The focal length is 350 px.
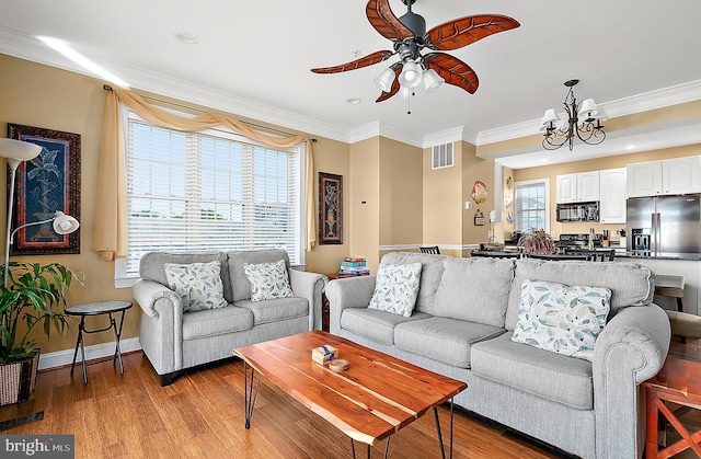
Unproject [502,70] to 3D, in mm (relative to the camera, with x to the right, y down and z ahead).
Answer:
(1487, -1557, 3396)

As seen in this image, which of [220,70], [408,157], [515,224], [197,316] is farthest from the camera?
[515,224]

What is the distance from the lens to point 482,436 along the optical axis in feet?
6.57

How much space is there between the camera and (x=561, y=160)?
748 cm

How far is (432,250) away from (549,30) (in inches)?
121

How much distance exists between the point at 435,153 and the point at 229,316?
406 centimetres

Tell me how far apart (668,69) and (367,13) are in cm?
334

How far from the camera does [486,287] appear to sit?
8.52ft

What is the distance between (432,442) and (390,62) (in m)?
3.05

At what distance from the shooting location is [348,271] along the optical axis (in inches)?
194

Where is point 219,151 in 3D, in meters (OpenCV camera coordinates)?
(-1.55, -0.92, 4.10)

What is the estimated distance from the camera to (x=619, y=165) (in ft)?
22.8

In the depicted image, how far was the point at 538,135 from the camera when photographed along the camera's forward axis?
4.94 meters

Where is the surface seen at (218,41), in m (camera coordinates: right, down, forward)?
(-1.10, -1.57, 2.89)

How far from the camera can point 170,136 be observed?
3717mm

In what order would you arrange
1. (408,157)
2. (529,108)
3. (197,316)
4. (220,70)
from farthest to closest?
(408,157), (529,108), (220,70), (197,316)

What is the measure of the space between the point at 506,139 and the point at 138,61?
4795 mm

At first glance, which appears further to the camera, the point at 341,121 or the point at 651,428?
the point at 341,121

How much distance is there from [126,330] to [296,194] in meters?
2.50

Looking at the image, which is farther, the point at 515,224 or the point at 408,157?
the point at 515,224

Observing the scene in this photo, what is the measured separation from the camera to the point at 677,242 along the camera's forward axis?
230 inches

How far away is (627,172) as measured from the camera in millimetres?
6688

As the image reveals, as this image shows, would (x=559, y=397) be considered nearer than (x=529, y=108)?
Yes
